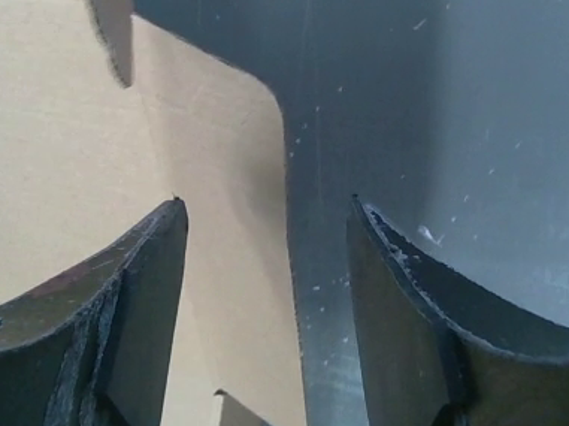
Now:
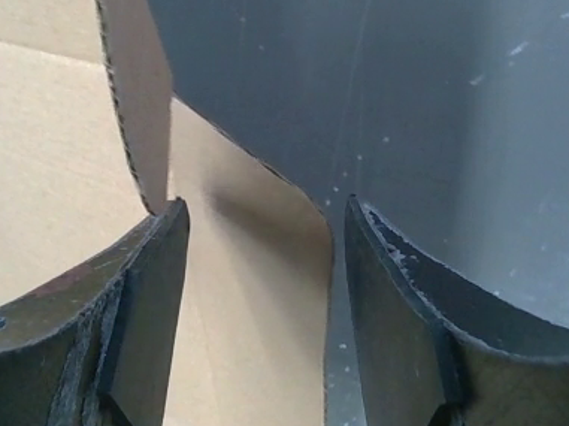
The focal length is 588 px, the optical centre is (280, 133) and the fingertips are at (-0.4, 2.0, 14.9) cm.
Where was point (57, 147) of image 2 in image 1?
[34, 93]
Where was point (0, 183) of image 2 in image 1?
out of view
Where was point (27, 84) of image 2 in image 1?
out of view
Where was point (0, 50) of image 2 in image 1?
out of view
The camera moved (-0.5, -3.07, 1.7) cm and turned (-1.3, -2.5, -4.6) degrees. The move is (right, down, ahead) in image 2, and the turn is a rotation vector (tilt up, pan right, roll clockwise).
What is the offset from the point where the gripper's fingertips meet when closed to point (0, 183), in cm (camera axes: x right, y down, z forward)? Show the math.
In image 1: out of view, so can't triangulate
Estimated depth ~ 21.3 cm
Right of the camera = (x - centre x) * depth / focal length = (0 - 280) * 21.3 / 588 = -10.1 cm
Down from the camera = (y - centre y) * depth / focal length = (183 - 133) * 21.3 / 588 = 1.8 cm
Offset = (right, down, depth) - fingertips = (-10.1, 1.8, 21.3) - (-0.4, 2.0, 14.9) = (-9.7, -0.2, 6.4) cm
Between the fingers? no
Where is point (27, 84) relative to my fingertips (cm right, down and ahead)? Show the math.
In image 1: out of view, so can't triangulate
Estimated depth ~ 17.3 cm
Right of the camera = (x - centre x) * depth / focal length = (27 - 280) * 17.3 / 588 = -7.4 cm
Down from the camera = (y - centre y) * depth / focal length = (84 - 133) * 17.3 / 588 = -1.4 cm
Offset = (right, down, depth) - fingertips = (-7.4, -1.4, 17.3) - (-0.4, 2.0, 14.9) = (-7.0, -3.4, 2.4) cm
Between the fingers? no
